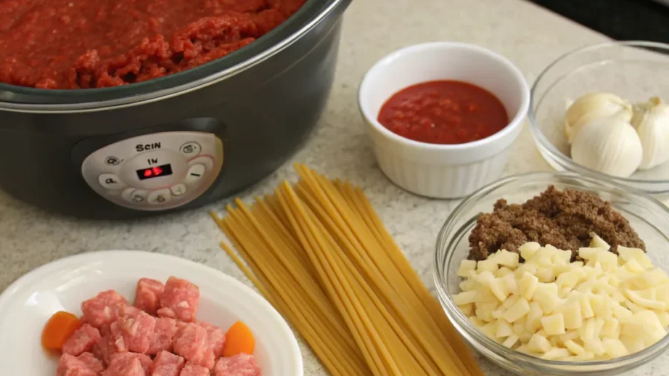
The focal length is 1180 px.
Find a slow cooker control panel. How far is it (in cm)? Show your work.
Location: (154, 168)
Opposite edges: (83, 177), (222, 160)
Apparent size = √((222 − 83)² + (177 − 160)²) = 140 px
Actual size ≈ 7.4 cm
Distance = focal length × actual size / apparent size = 1180 × 7.4 / 140 = 62.4 cm
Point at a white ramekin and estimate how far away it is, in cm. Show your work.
Location: (442, 158)
Opposite edges: (414, 192), (472, 45)
Apparent size = √((472 − 414)² + (192 − 45)²) = 158 px
Actual size ≈ 9.0 cm
Distance = focal length × actual size / apparent size = 1180 × 9.0 / 158 = 67.2 cm
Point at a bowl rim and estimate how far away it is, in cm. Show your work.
Location: (443, 46)
Opposite edges: (357, 91), (530, 99)
Apparent size = √((530 − 357)² + (99 − 91)²) = 173 px
Actual size ≈ 9.8 cm
Distance = focal length × actual size / apparent size = 1180 × 9.8 / 173 = 66.8 cm
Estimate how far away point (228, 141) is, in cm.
62.1
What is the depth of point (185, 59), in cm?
61.0
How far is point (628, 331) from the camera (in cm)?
56.1
